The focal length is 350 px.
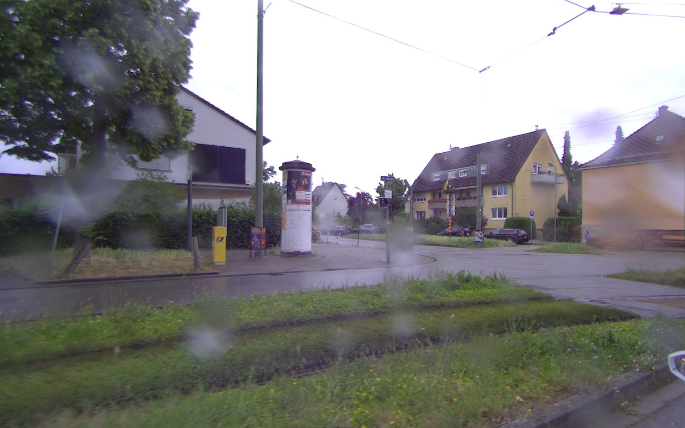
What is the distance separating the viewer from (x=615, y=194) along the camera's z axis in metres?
30.2

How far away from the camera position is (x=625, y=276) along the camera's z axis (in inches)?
389

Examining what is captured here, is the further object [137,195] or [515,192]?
[515,192]

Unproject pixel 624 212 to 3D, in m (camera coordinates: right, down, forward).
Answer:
(23.59, -0.31, 29.67)

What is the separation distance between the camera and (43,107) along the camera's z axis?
12104mm

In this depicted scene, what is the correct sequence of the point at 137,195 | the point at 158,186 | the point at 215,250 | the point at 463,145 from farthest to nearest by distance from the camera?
the point at 463,145, the point at 158,186, the point at 137,195, the point at 215,250

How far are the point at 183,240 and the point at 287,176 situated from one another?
6.43m

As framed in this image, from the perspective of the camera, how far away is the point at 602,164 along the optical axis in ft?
102

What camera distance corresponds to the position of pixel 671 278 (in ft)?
29.9

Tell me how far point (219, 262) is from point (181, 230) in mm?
6018

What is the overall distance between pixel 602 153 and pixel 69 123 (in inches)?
1504

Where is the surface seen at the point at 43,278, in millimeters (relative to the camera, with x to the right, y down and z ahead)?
(-7485, 1467, 8713)

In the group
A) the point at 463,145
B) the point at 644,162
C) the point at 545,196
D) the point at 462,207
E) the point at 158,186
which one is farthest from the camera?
the point at 463,145

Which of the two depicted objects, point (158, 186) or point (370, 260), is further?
point (158, 186)

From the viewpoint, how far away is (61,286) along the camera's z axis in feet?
27.3

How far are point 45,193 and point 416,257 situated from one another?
1734cm

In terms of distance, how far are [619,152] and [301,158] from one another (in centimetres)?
2994

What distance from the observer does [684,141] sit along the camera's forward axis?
89.2 feet

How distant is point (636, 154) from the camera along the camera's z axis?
29.0m

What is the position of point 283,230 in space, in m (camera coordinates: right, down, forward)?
(-2.72, 0.60, 15.58)

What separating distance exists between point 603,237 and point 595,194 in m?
5.88

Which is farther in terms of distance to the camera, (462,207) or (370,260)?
(462,207)

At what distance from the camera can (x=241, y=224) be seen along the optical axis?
18.6 meters
